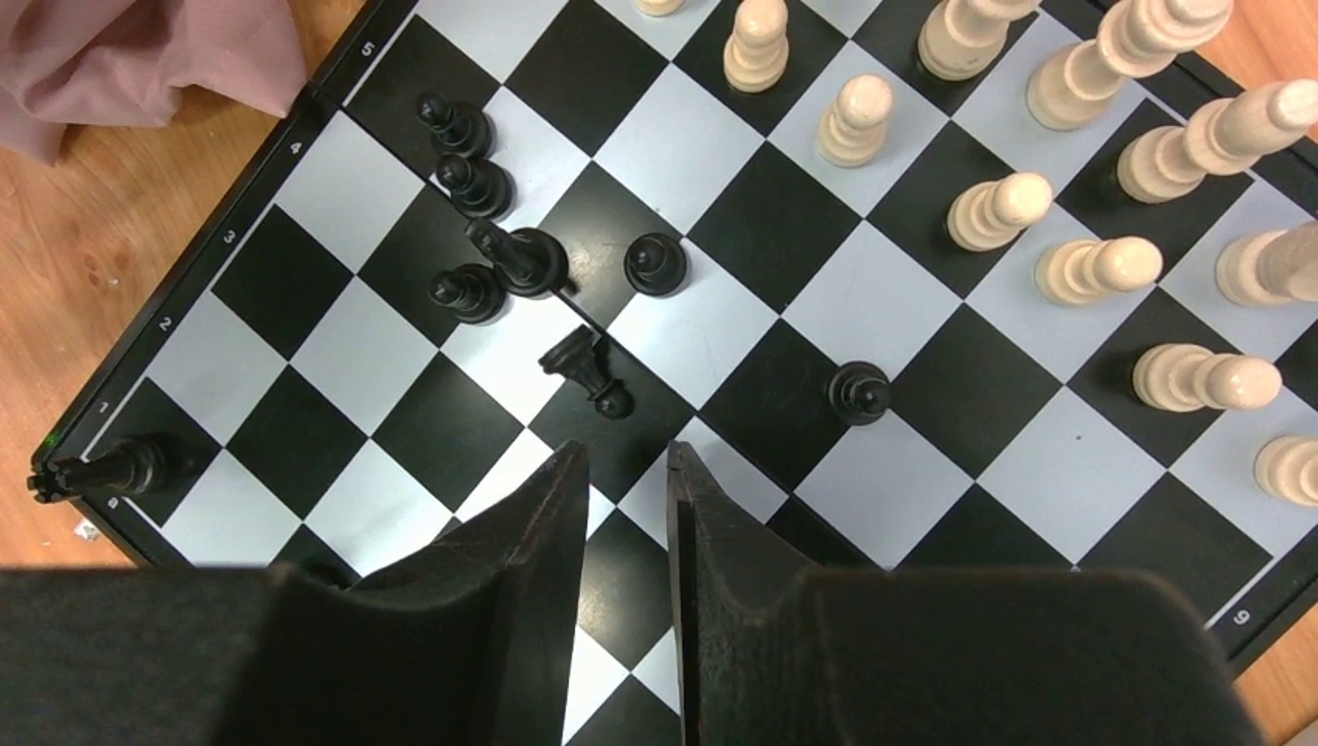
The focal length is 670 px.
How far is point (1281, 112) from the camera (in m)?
0.117
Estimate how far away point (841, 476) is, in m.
0.169
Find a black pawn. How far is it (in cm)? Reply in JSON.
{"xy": [569, 361], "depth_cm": 16.5}
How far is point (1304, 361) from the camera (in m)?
0.156
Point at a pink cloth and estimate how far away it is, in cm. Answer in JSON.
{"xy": [103, 58], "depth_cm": 18.3}
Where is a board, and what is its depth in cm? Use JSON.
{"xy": [364, 415], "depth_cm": 18.3}
